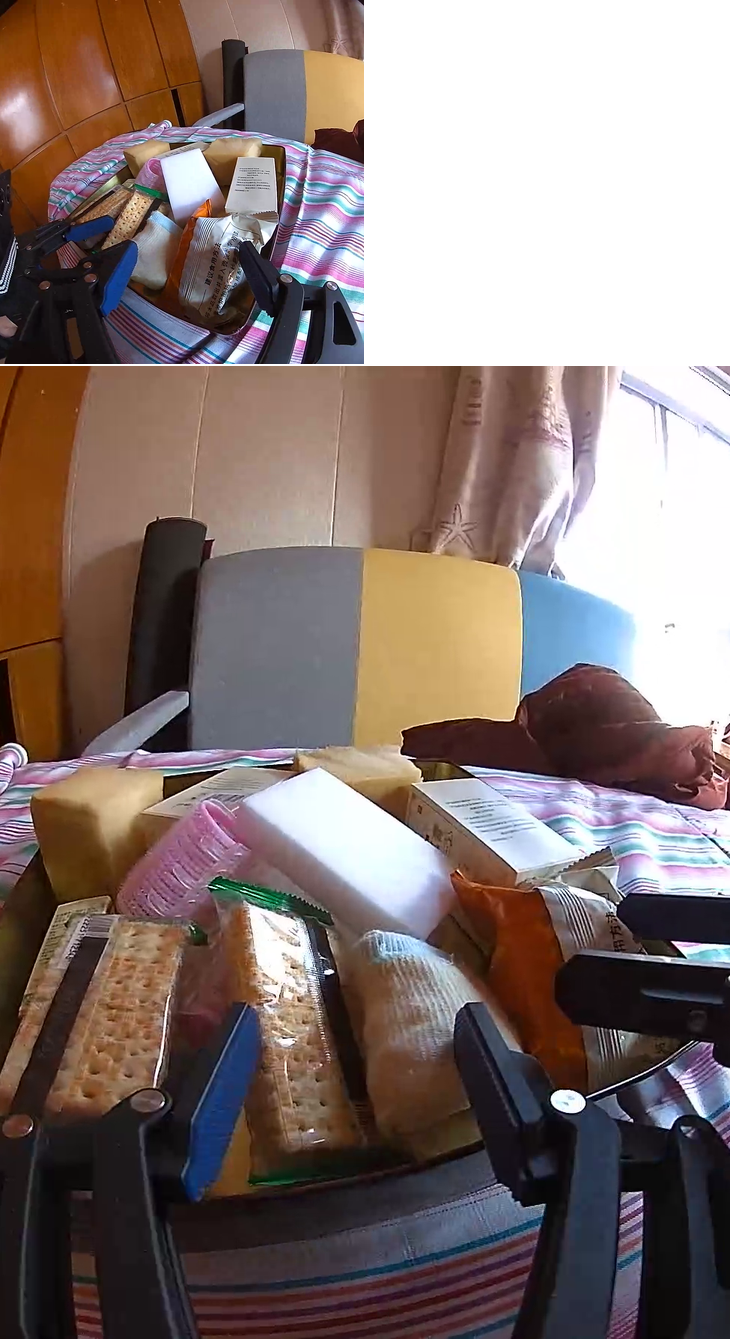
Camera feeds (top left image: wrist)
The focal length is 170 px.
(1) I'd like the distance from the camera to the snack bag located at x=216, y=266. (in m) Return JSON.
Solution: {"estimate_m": 0.108}
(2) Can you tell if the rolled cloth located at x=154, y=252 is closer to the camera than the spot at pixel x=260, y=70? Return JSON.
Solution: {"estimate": true}
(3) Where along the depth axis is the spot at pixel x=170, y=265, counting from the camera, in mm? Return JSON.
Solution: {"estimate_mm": 141}
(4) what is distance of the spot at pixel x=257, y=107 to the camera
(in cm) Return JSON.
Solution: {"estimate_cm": 85.2}
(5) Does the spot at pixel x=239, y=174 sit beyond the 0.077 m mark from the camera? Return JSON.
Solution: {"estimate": true}
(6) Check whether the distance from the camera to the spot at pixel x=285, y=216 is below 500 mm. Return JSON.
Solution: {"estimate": true}
